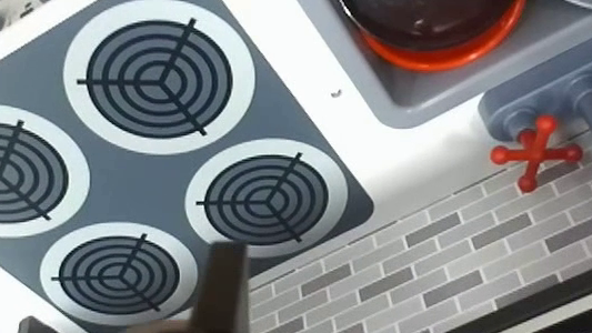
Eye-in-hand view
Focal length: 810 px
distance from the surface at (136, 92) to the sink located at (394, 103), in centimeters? Roughly 17 cm
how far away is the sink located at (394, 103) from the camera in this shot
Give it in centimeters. Roughly 55 cm
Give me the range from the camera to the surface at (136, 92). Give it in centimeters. Roughly 52 cm
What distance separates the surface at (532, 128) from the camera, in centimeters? Roughly 52 cm
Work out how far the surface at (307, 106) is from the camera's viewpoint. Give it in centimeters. Roughly 54 cm
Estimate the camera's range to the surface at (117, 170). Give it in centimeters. Roughly 56 cm
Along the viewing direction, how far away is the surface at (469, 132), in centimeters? Roughly 57 cm
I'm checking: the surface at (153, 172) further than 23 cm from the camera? Yes
